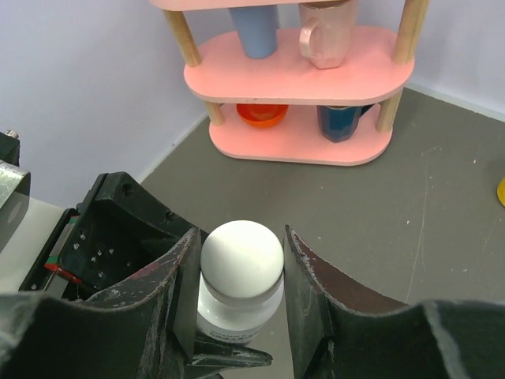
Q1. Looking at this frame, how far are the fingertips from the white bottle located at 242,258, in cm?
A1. 1.4 centimeters

